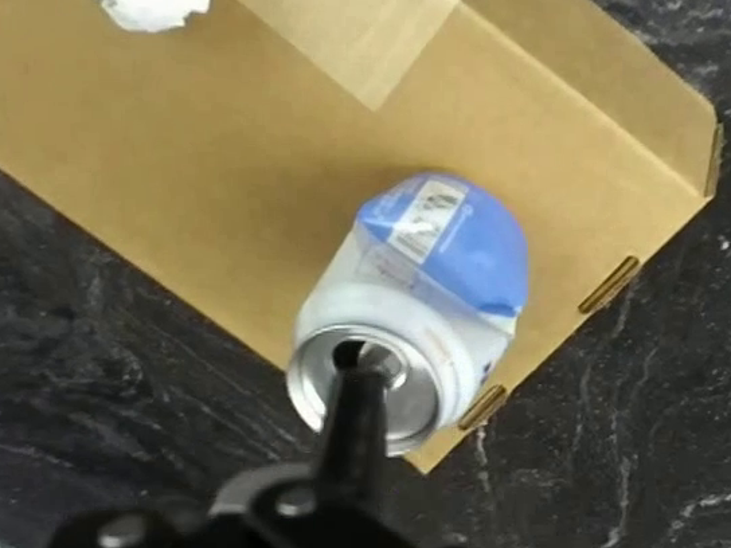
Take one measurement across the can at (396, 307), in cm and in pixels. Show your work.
Physical size ≈ 6.6 cm
Endpoints: (328, 267), (493, 365)
Apparent size = √((493 − 328)² + (365 − 267)²) = 192 px
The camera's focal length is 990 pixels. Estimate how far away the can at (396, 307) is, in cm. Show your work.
Distance from the camera = focal length × physical size ÷ apparent size = 990 × 6.6 ÷ 192 = 34.0 cm
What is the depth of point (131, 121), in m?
0.434
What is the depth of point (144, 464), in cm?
68.2
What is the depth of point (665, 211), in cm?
39.2
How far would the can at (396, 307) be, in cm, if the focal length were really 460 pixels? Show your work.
Distance from the camera = focal length × physical size ÷ apparent size = 460 × 6.6 ÷ 192 = 15.8 cm
